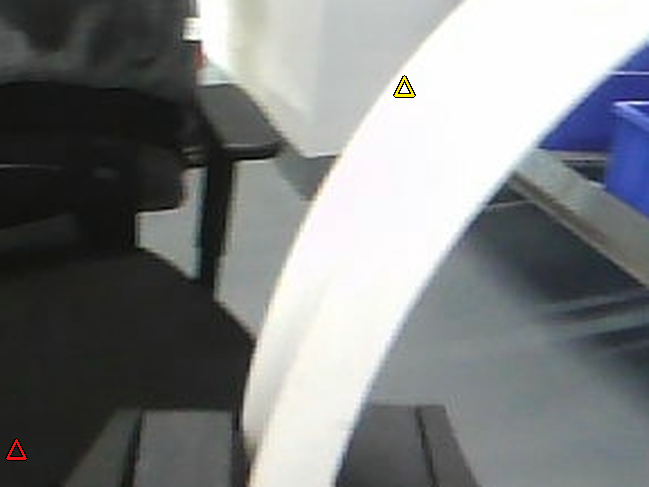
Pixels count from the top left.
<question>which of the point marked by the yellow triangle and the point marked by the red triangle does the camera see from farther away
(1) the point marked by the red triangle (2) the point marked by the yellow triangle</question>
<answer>(1) the point marked by the red triangle</answer>
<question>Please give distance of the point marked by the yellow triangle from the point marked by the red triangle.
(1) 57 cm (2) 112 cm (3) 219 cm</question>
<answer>(2) 112 cm</answer>
